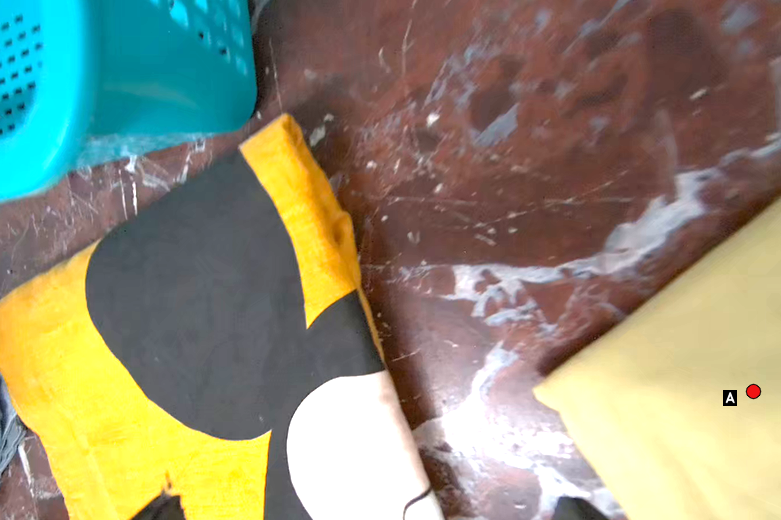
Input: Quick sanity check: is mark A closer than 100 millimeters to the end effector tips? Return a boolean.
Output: False
